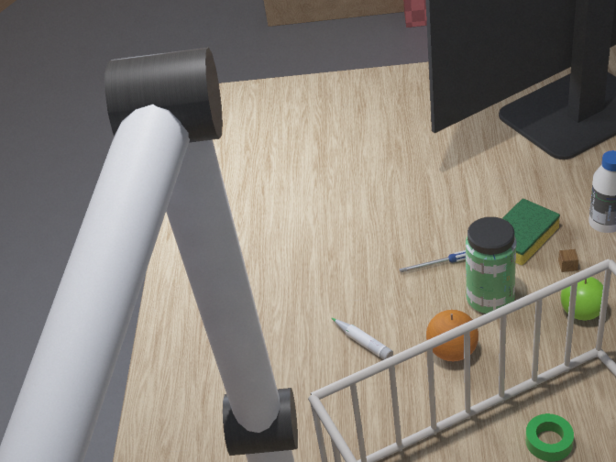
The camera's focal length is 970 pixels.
Find the distance between the monitor at (531, 51) and the camera. Tell me briefly. The camera is 4.8 ft from the monitor at (531, 51).
Find the distance between pixel (423, 66) and the camera. Tell me briefly. The camera is 5.8 ft from pixel (423, 66).
Find the distance between the jar at (490, 264) and the camera. Tell me briefly. The camera is 4.1 ft from the jar at (490, 264).
Find the distance between the marker at (365, 339) and the camera. Tell me briefly. The camera is 4.3 ft from the marker at (365, 339).
Find the distance between pixel (154, 367) and the camera. Tell me briefly. The camera is 4.4 ft from pixel (154, 367).
